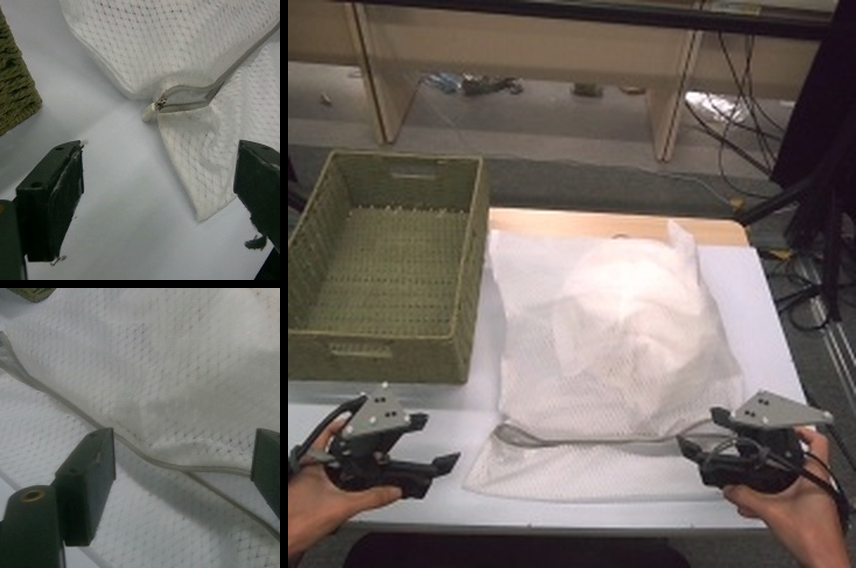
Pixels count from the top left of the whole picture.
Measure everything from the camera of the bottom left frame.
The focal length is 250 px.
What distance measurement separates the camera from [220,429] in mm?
160

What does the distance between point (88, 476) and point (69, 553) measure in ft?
0.420

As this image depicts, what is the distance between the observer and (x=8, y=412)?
0.793 feet

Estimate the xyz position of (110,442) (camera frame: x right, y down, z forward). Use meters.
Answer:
(-0.012, 0.006, 0.103)

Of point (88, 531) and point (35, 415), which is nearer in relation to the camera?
point (88, 531)

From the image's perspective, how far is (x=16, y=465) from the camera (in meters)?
0.212

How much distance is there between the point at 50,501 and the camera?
6.7cm

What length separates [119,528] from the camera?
0.180m

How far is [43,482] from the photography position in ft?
0.668

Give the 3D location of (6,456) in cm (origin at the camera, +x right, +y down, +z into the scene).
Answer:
(-10.9, 2.4, 21.8)

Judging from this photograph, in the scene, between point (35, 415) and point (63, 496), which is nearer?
point (63, 496)

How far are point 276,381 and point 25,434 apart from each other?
201 mm

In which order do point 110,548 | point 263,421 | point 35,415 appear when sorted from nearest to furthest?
point 263,421 < point 110,548 < point 35,415

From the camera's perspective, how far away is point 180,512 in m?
0.180

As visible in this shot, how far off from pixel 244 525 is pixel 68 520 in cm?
12.5

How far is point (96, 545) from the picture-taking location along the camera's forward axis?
0.177 metres

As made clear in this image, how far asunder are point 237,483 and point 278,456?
0.284 feet
